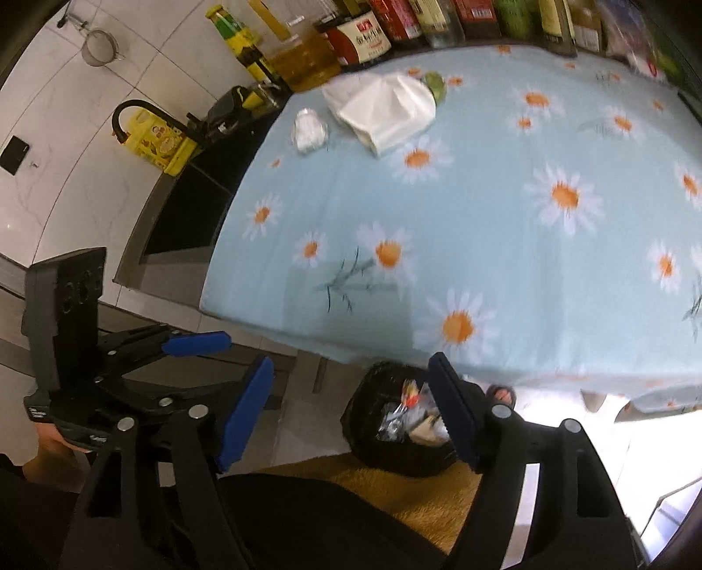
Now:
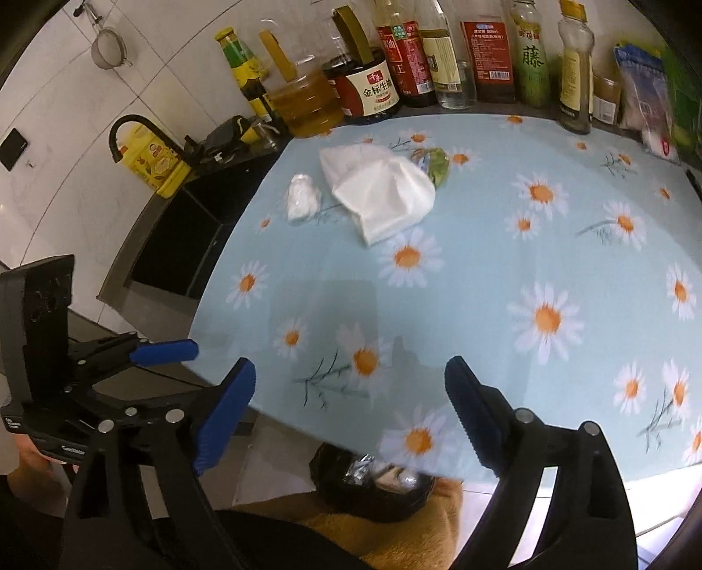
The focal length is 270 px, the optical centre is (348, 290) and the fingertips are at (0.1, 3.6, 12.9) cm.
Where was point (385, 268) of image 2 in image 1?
[398, 171]
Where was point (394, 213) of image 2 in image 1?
[398, 120]
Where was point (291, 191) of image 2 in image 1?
[298, 124]
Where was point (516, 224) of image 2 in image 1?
[517, 123]
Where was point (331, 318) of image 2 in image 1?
[349, 222]
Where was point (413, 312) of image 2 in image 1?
[429, 203]
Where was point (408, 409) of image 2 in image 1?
[440, 293]
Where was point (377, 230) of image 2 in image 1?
[384, 135]
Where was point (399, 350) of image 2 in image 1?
[422, 239]
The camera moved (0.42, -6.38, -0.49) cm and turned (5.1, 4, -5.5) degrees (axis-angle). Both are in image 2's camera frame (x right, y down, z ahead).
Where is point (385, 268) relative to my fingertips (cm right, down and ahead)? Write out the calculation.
Match in image 1: (398, 171)
Lens distortion: too large to triangulate
Estimated depth ≈ 24.1 cm
Right of the camera = (x - centre x) * depth / focal length = (385 - 348) * 24.1 / 270 = 3.3 cm
Down from the camera = (y - centre y) * depth / focal length = (268 - 290) * 24.1 / 270 = -2.0 cm
From the fingertips = (right, down, depth) - fingertips = (3.3, -2.0, 24.1) - (0.1, 3.6, 12.9) = (3.2, -5.6, 11.2) cm
Between the fingers? no
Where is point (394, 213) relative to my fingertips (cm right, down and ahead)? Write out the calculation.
Match in image 1: (398, 120)
Lens distortion: too large to triangulate
Estimated depth ≈ 23.2 cm
Right of the camera ≈ 4.1 cm
Down from the camera ≈ -6.9 cm
From the fingertips = (right, down, depth) - fingertips = (4.1, -6.9, 23.2) - (0.1, 3.6, 12.9) = (4.0, -10.5, 10.3) cm
Between the fingers? no
